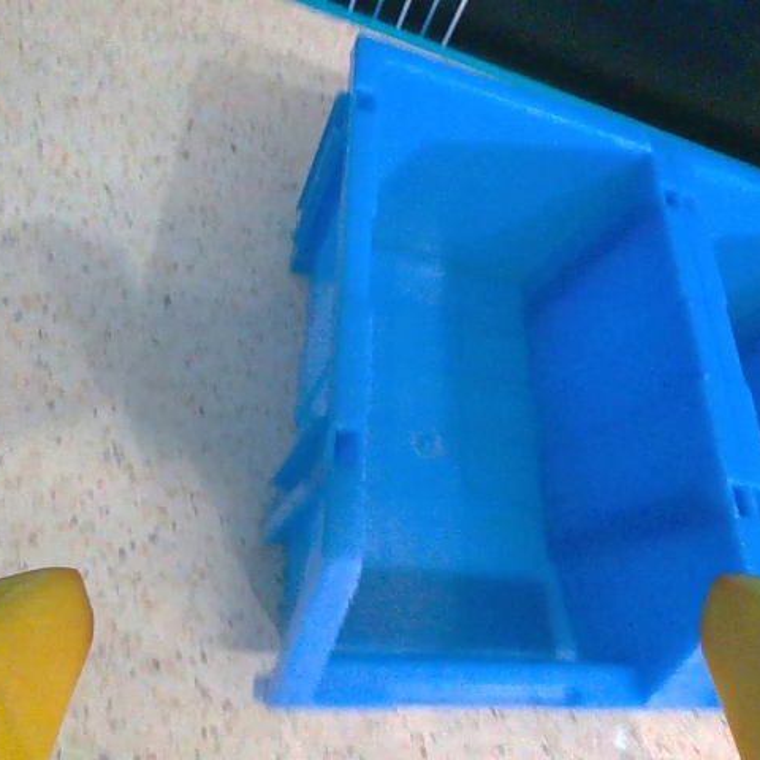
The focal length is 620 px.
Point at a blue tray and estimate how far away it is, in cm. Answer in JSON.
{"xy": [580, 320], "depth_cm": 30.9}
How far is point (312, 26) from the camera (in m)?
0.405
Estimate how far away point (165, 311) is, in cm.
28.5
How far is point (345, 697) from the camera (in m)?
0.192
